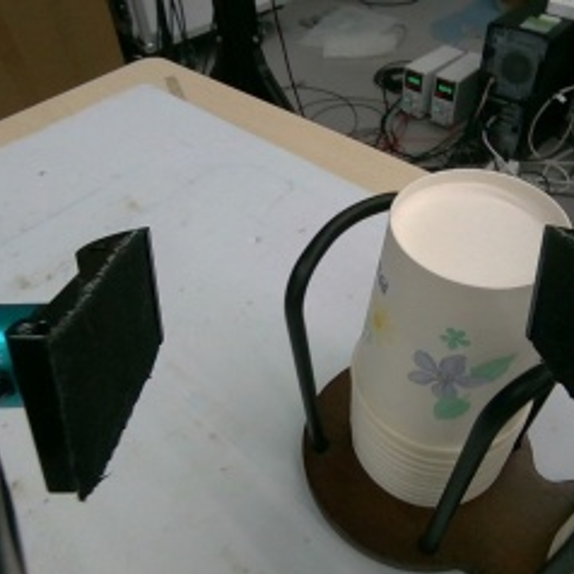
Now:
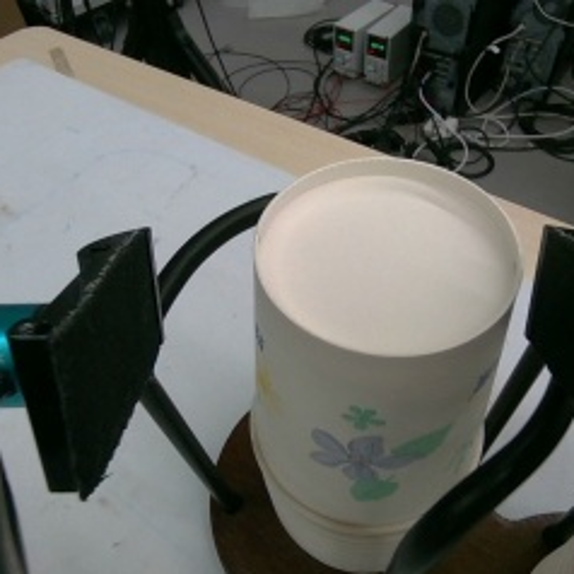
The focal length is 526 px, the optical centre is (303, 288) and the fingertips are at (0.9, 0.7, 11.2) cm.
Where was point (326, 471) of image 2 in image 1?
[418, 389]
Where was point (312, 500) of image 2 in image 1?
[398, 423]
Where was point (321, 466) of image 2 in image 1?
[415, 385]
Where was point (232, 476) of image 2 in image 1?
[321, 424]
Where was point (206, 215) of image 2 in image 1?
[298, 222]
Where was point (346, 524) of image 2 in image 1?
[422, 446]
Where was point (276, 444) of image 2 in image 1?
[378, 374]
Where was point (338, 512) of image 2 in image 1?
[419, 433]
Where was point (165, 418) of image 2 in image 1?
[298, 346]
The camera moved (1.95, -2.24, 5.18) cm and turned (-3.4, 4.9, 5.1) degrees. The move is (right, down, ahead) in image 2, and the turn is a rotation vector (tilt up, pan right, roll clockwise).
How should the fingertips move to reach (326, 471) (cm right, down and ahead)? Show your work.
In image 1: (418, 389)
Lens distortion: small
Without the rotation = (418, 389) rotated by (3.4, -4.9, -5.1) degrees = (378, 347)
Shift in y = 347 - 471 = -124 px
Pixels from centre = 347 - 288 = 59 px
Depth = (focal length * move down - pixels from centre * move ahead) / shift = (526 * (-2.24) - 59 * 5.18) / (-124) = (-1178.24 - 305.62) / (-124) = -1483.86 / (-124) = 12.0 cm
Right of the camera = (x - centre x) * depth / focal length = (326 - 303) * 12.0 / 526 = 0.5 cm
Down from the camera = (y - centre y) * depth / focal length = (471 - 288) * 12.0 / 526 = 4.2 cm
From the fingertips = (right, down, depth) - fingertips = (0.5, 4.2, 12.0) - (0.9, 0.7, 11.2) = (-0.4, 3.5, 0.8) cm
Is that point where the fingertips would close? no
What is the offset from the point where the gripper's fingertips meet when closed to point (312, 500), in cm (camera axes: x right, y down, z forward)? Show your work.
In image 1: (398, 423)
Lens distortion: small
Without the rotation = (398, 423) rotated by (3.4, -4.9, -5.1) degrees = (361, 382)
Shift in y = 382 - 500 = -118 px
Pixels from centre = 382 - 288 = 94 px
Depth = (focal length * move down - pixels from centre * move ahead) / shift = (526 * (-2.24) - 94 * 5.18) / (-118) = (-1178.24 - 486.92) / (-118) = -1665.16 / (-118) = 14.1 cm
Right of the camera = (x - centre x) * depth / focal length = (312 - 303) * 14.1 / 526 = 0.2 cm
Down from the camera = (y - centre y) * depth / focal length = (500 - 288) * 14.1 / 526 = 5.7 cm
From the fingertips = (right, down, depth) - fingertips = (0.2, 5.7, 14.1) - (0.9, 0.7, 11.2) = (-0.7, 5.0, 2.9) cm
Is that point where the fingertips would close? no
